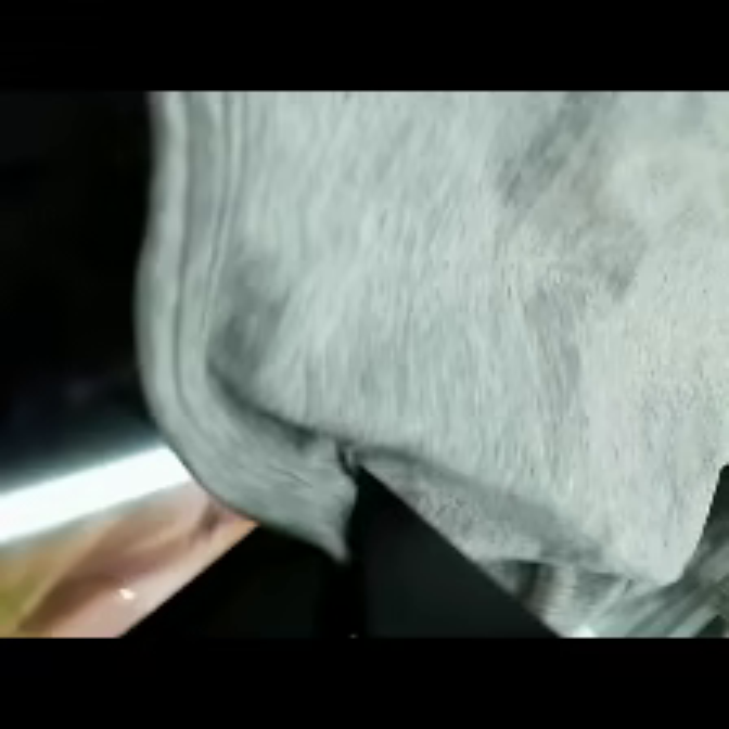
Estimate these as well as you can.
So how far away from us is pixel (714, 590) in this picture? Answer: Depth: 56.7 cm.
